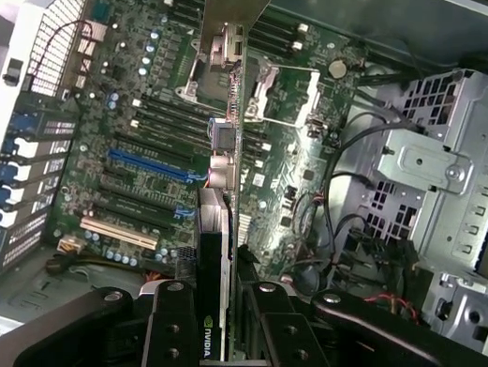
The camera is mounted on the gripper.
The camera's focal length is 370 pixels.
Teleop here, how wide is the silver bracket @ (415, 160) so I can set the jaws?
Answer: 4.8 cm.
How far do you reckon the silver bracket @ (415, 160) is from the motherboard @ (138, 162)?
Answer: 27.7 cm.
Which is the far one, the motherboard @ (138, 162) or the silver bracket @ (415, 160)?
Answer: The motherboard.
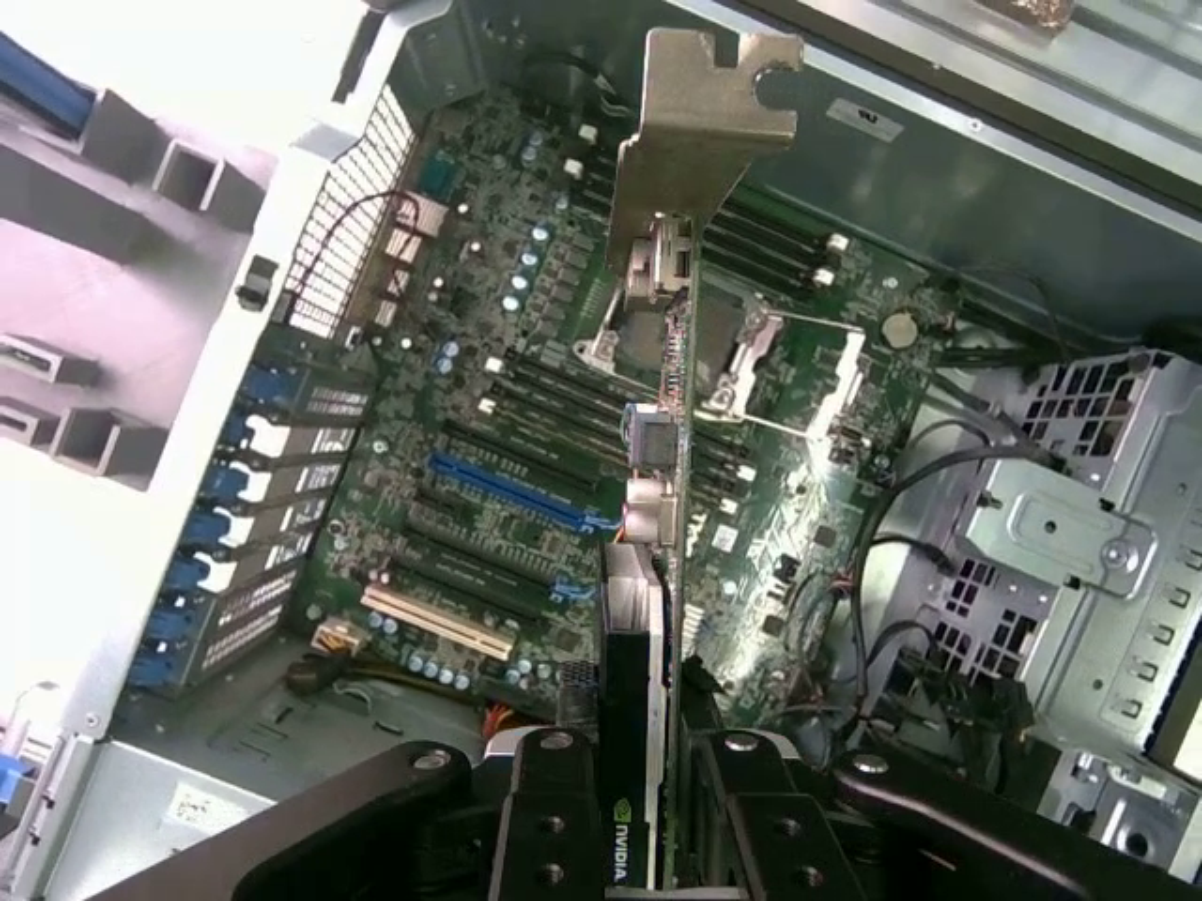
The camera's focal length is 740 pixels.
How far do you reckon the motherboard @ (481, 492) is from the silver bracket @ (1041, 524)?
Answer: 27.9 cm.
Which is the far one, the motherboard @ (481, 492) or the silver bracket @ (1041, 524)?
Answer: The motherboard.
